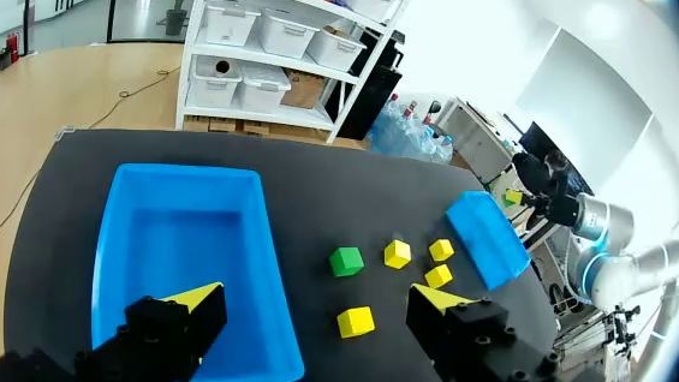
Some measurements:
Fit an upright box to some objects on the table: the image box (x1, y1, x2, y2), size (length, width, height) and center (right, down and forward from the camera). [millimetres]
yellow cube: [338, 306, 375, 339], [32, 32, 27], [21, 157, 270] mm
green cube: [329, 247, 364, 277], [33, 30, 27], [8, 96, 325] mm

